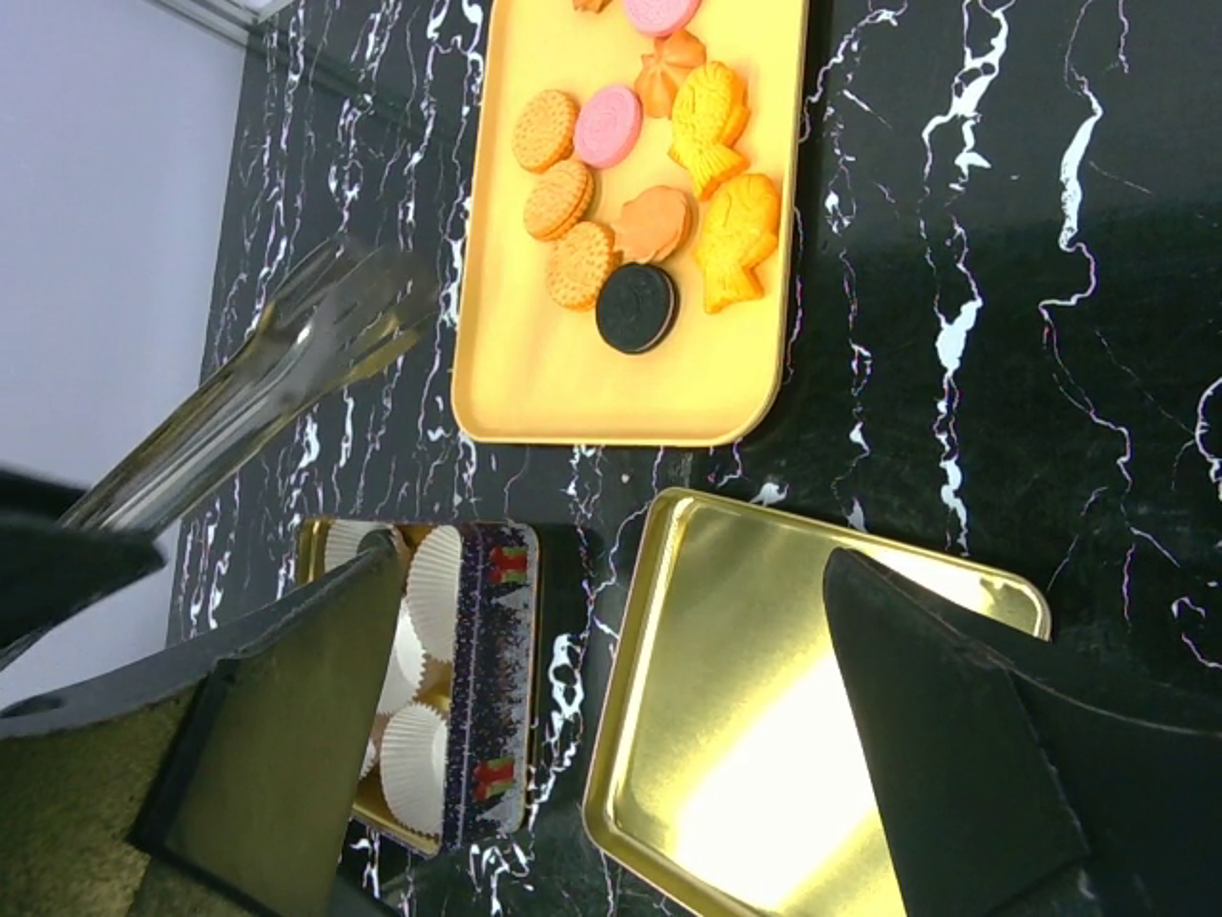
> In a coordinate system for this image where y increases upward, would the black cookie seen at column 638, row 300 get a higher y value than the orange cookie seen at column 545, row 125?
no
> Were the photo printed and hung upside down on a wall, which of the black cookie seen at column 638, row 300 or the orange cookie seen at column 545, row 125 would be seen nearer the floor?
the orange cookie
